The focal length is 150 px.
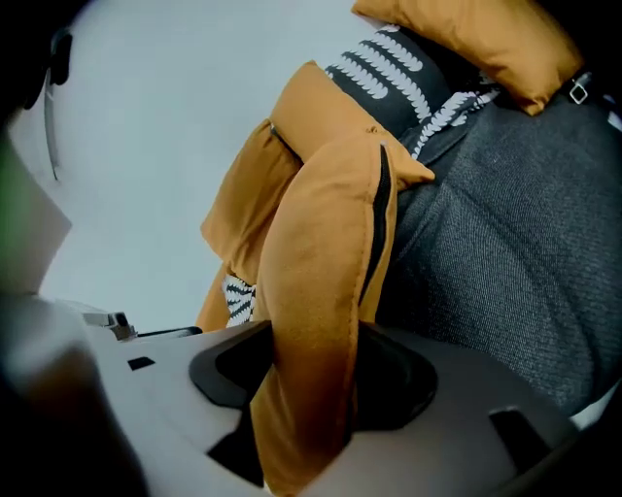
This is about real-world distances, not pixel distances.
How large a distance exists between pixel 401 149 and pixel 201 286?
3.766ft

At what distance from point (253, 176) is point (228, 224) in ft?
0.572

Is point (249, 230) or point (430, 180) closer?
point (430, 180)

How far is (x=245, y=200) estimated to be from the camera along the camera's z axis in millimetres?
348

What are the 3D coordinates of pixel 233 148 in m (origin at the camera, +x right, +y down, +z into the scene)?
(-0.269, -0.345, 0.407)

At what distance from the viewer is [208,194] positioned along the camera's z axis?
1.682 ft

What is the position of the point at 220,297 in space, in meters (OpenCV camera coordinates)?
(-0.380, 0.200, 0.530)

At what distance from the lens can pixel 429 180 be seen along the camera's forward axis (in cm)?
17.8

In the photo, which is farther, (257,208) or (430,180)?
(257,208)

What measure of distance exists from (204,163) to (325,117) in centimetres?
49.9

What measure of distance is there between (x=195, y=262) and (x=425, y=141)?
112.1cm

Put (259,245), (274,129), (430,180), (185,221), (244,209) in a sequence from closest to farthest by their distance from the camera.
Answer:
(430,180) < (274,129) < (244,209) < (259,245) < (185,221)

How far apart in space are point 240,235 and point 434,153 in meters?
0.505

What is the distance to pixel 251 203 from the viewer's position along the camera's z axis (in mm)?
347

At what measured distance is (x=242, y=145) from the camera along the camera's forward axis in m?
0.406

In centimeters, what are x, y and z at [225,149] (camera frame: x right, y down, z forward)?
(-29.9, -34.6, 40.5)

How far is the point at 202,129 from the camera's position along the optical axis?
34.4 centimetres

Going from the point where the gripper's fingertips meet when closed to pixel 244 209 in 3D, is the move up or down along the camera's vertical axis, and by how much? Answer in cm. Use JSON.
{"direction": "up", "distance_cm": 15.8}

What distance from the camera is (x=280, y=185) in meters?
0.326

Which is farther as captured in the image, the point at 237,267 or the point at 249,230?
the point at 237,267

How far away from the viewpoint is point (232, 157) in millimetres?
430

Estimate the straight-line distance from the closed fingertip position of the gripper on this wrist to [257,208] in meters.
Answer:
0.319

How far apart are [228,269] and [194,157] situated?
481 millimetres

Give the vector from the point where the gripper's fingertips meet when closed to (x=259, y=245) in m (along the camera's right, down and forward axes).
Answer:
(-0.145, -0.064, 0.302)

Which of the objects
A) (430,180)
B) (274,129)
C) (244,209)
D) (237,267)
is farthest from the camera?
(237,267)

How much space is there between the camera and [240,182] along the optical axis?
334 mm

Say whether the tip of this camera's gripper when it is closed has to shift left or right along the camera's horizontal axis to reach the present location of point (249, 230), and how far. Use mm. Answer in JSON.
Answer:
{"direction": "left", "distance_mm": 168}
